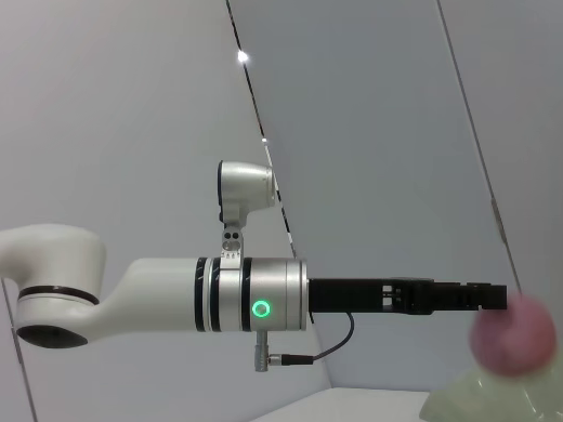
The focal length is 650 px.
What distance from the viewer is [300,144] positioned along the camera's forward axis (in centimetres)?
93.7

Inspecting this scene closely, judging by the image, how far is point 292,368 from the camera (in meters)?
0.969

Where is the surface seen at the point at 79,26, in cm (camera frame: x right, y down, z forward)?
(-27.1, -24.9, 90.6)

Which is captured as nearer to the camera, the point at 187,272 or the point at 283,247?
the point at 187,272

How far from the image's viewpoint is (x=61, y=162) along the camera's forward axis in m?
0.863

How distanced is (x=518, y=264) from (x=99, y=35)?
24.71 inches

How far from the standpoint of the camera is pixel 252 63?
3.284 feet

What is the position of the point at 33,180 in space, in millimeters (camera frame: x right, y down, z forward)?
(-310, -39, 842)

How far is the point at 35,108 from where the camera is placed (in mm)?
858

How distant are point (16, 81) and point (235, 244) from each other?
50.1cm

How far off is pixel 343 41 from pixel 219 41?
0.262 m

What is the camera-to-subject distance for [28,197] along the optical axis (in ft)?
2.745

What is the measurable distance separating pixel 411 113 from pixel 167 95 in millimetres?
379

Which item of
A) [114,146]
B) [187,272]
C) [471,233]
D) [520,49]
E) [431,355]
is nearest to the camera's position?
[187,272]

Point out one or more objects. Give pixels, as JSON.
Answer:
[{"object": "peach", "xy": [513, 335]}]

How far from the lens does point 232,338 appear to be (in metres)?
0.933

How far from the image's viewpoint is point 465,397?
58.9 cm

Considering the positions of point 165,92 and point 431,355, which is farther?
point 165,92
